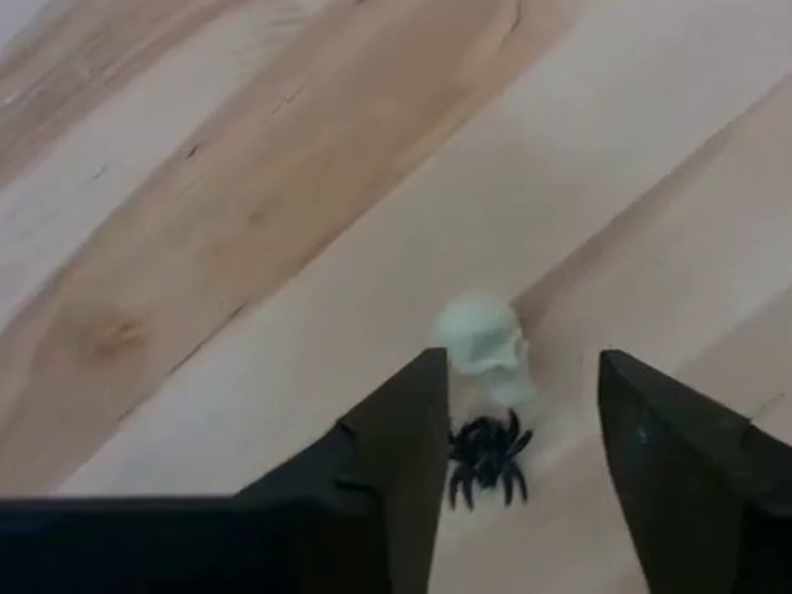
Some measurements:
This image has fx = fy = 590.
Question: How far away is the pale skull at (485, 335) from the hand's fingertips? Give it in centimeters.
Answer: 4.3cm

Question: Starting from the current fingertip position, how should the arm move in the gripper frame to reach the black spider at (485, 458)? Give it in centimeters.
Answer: 0.6cm left, 5.2cm down, 4.4cm forward

